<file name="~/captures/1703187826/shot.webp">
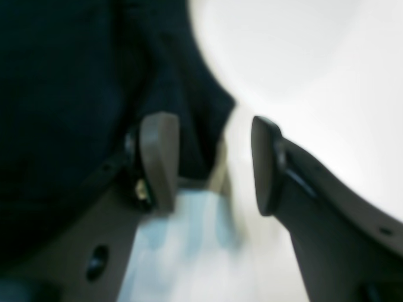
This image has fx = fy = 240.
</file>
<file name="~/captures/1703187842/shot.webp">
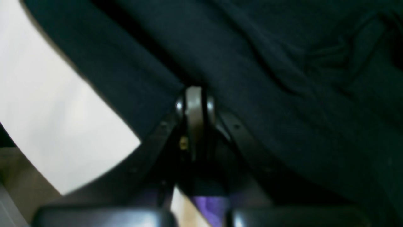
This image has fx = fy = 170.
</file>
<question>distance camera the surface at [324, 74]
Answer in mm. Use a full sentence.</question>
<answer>The surface at [324, 74] has a depth from the camera of 124 mm.</answer>
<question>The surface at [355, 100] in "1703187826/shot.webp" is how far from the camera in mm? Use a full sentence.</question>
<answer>The depth of the surface at [355, 100] in "1703187826/shot.webp" is 147 mm.</answer>
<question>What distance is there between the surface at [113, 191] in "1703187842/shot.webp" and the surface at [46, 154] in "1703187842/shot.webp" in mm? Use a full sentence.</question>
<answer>The direct distance between the surface at [113, 191] in "1703187842/shot.webp" and the surface at [46, 154] in "1703187842/shot.webp" works out to 134 mm.</answer>
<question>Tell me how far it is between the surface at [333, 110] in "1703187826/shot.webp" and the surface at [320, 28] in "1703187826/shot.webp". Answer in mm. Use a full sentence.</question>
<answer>The distance of the surface at [333, 110] in "1703187826/shot.webp" from the surface at [320, 28] in "1703187826/shot.webp" is about 54 mm.</answer>
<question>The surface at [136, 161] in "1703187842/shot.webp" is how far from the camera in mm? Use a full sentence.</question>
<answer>The depth of the surface at [136, 161] in "1703187842/shot.webp" is 62 mm.</answer>
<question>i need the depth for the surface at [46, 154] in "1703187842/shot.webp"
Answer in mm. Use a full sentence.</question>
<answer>The camera is separated from the surface at [46, 154] in "1703187842/shot.webp" by 138 mm.</answer>
